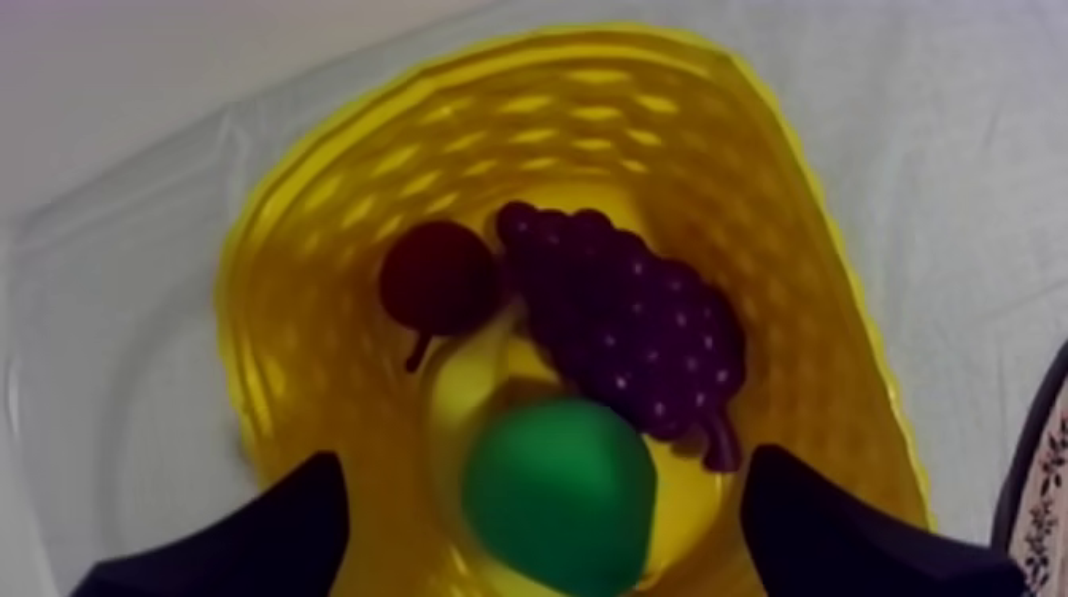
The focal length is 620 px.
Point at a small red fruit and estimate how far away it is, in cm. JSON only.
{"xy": [436, 278], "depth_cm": 25.5}
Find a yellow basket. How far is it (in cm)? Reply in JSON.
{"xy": [793, 207], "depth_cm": 19.2}
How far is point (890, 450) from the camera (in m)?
0.17
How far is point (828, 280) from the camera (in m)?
0.19
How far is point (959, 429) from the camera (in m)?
0.25
